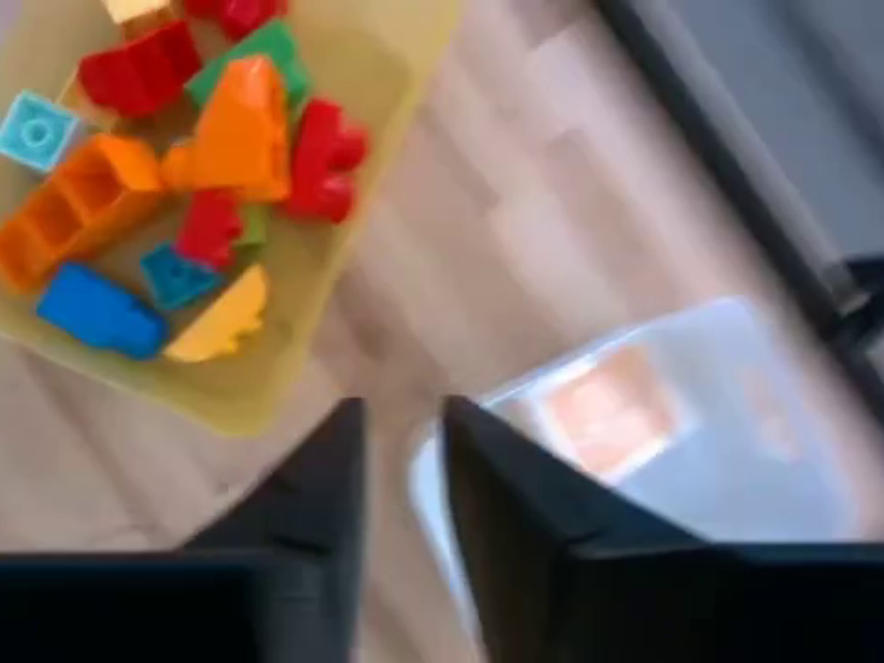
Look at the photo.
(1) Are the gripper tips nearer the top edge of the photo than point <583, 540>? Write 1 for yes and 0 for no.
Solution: 1.
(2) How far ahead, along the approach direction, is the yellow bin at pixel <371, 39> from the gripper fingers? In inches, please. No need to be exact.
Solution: Roughly 12 inches.
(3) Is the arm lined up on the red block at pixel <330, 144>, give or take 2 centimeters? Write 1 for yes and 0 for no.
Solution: 0
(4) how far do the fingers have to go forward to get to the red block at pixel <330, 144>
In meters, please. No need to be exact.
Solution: Approx. 0.24 meters.
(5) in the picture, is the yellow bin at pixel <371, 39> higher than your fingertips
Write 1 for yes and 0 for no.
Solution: 1.
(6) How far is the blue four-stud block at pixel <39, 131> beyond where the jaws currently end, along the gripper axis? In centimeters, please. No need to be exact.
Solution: Estimated 21 centimeters.
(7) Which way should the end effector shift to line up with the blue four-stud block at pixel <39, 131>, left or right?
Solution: Left, that's it.
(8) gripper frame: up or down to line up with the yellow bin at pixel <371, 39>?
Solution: Move the gripper up.
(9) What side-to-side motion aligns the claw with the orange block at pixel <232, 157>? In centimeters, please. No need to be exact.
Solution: It's 7 centimeters left.
